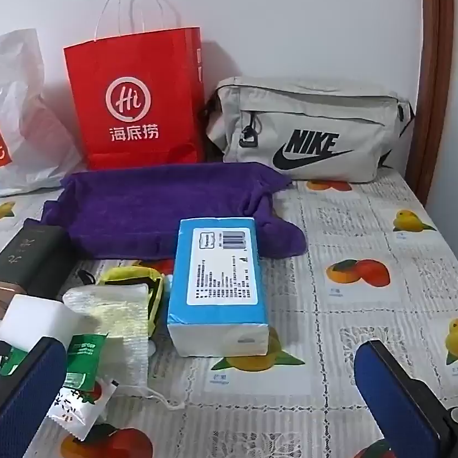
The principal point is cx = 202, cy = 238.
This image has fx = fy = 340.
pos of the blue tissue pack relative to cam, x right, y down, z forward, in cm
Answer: 0.7, 3.7, 31.8
